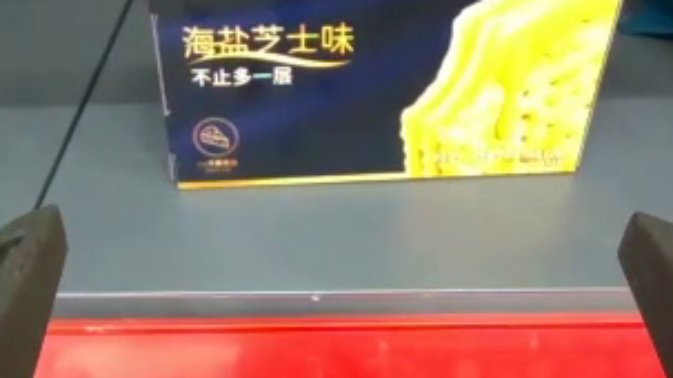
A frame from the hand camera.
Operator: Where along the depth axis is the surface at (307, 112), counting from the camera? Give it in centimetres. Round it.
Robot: 29 centimetres.
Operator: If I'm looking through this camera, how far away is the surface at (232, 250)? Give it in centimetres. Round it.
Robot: Somewhere near 26 centimetres.
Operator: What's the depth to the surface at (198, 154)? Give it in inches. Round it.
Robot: Maybe 11 inches.
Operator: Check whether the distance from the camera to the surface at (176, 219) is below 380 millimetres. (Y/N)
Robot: Y.
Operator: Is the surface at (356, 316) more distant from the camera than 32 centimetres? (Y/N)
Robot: N.
